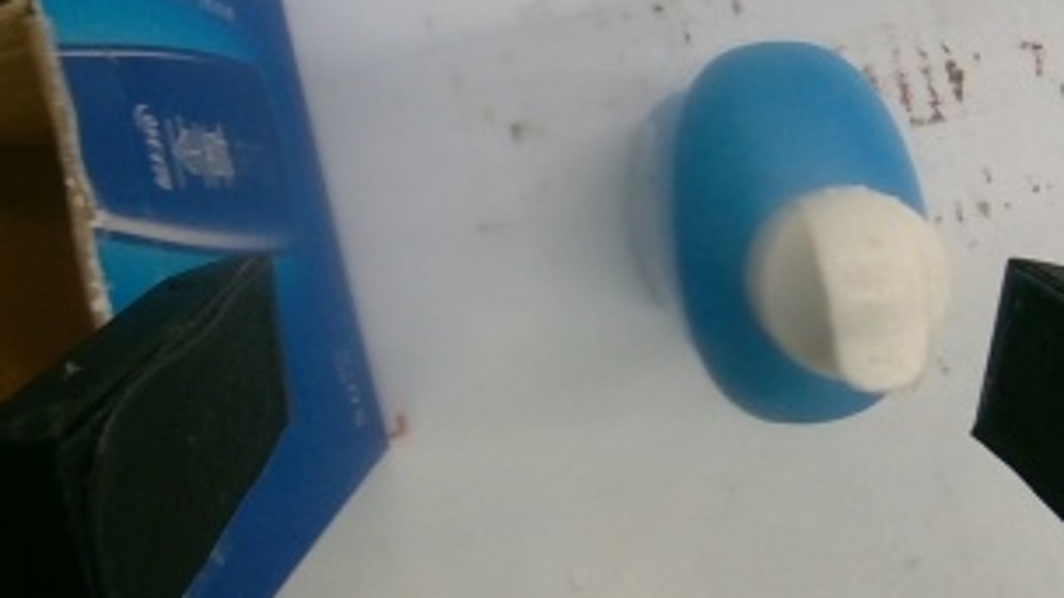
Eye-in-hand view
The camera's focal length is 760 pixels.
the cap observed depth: 5 inches
